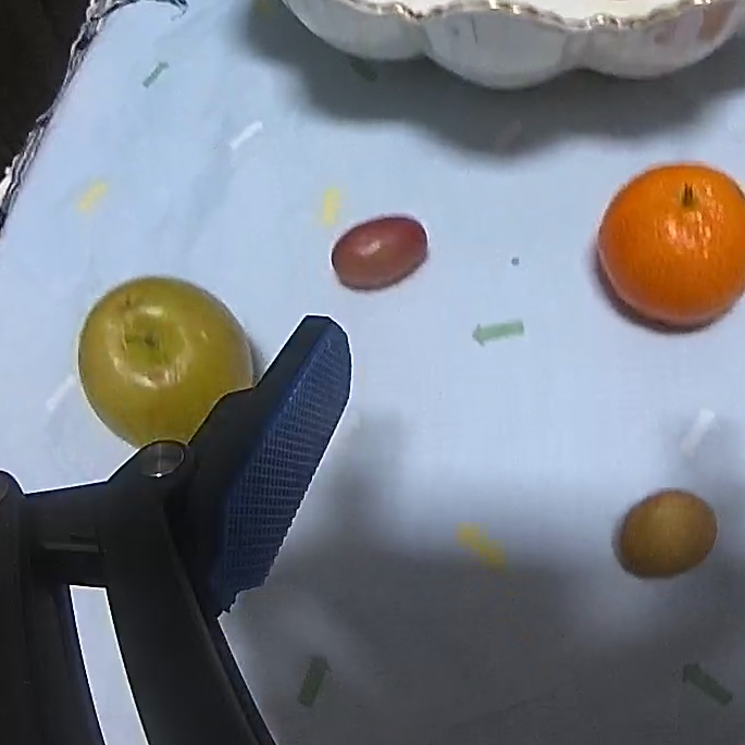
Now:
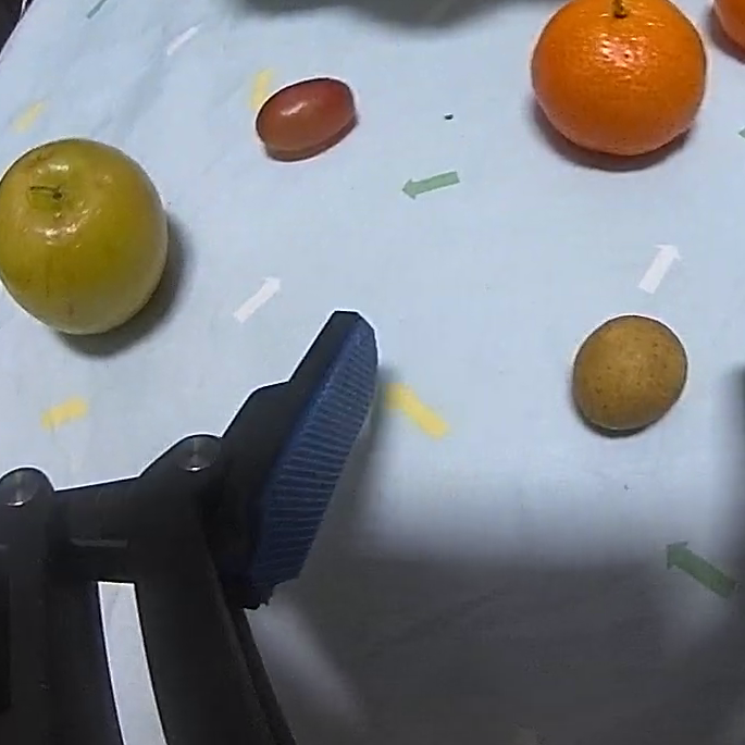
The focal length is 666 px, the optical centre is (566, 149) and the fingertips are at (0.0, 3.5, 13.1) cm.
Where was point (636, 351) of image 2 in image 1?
[675, 522]
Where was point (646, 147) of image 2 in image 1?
[698, 317]
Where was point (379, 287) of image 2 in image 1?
[446, 425]
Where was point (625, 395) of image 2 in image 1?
[661, 554]
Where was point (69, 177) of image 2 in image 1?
[162, 326]
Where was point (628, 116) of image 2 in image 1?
[685, 293]
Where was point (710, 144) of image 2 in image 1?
out of view
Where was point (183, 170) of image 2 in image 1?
[255, 287]
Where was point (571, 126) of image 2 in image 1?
[633, 296]
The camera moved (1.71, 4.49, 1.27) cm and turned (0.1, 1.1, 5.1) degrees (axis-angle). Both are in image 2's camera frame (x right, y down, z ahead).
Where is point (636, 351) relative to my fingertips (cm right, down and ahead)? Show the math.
Same point in image 1: (675, 522)
Lens distortion: too large to triangulate
Depth ≈ 12.1 cm
Right of the camera = (x - centre x) * depth / focal length = (636 - 566) * 12.1 / 666 = 1.3 cm
Down from the camera = (y - centre y) * depth / focal length = (351 - 149) * 12.1 / 666 = 3.7 cm
From the fingertips = (right, down, depth) - fingertips = (1.3, 3.7, 12.1) - (0.0, 3.5, 13.1) = (1.3, 0.2, -1.0) cm
Would closing now pinch that exact spot? yes
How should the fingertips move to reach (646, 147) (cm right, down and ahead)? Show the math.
Same point in image 1: (698, 317)
Lens distortion: small
With the camera's turn undone = (698, 317) rotated by (-0.1, -1.1, -5.1) degrees = (699, 306)
Shift in y = 306 - 147 = 159 px
Pixels from centre = 306 - 149 = 157 px
Depth = (focal length * move down - pixels from centre * move ahead) / shift = (666 * 4.49 - 157 * 1.27) / 159 = (2990.34 - 199.39) / 159 = 2790.95 / 159 = 17.6 cm
Right of the camera = (x - centre x) * depth / focal length = (646 - 566) * 17.6 / 666 = 2.1 cm
Down from the camera = (y - centre y) * depth / focal length = (147 - 149) * 17.6 / 666 = -0.1 cm
From the fingertips = (right, down, depth) - fingertips = (2.1, -0.1, 17.6) - (0.0, 3.5, 13.1) = (2.1, -3.6, 4.5) cm
Would closing now pinch that exact spot? no
